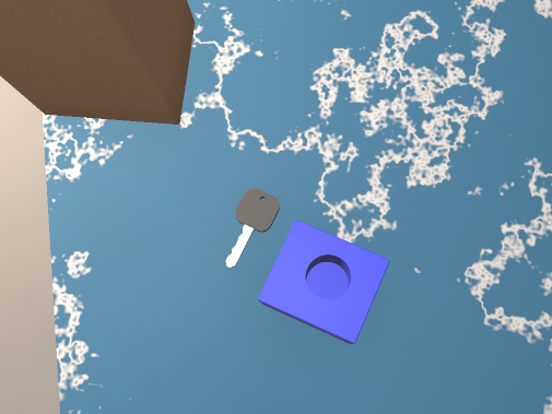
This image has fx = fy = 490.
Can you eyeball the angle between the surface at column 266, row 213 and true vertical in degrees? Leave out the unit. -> 90
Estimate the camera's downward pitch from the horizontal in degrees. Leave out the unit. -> 73
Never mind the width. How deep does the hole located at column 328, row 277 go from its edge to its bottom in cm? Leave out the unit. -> 3
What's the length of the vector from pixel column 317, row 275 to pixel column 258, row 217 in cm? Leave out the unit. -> 6
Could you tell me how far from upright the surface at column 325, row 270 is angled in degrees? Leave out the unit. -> 90
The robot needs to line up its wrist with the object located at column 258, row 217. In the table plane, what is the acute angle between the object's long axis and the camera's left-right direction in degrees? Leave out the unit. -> 64
